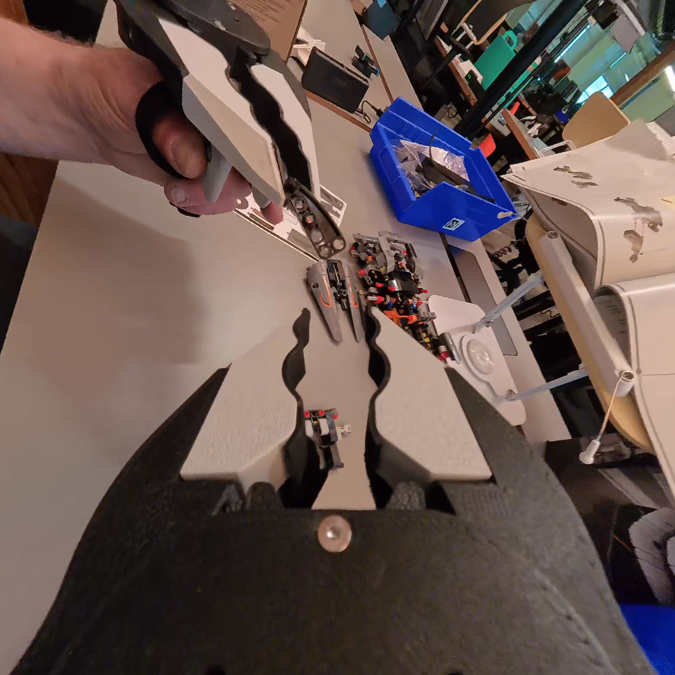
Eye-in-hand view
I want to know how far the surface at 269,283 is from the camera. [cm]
roughly 32.4 cm
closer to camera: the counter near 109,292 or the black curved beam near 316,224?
the black curved beam
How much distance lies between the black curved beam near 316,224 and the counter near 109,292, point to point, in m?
roughly 0.206 m
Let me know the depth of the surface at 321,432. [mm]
roughly 265 mm
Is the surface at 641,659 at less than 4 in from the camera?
yes
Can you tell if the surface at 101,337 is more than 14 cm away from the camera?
yes
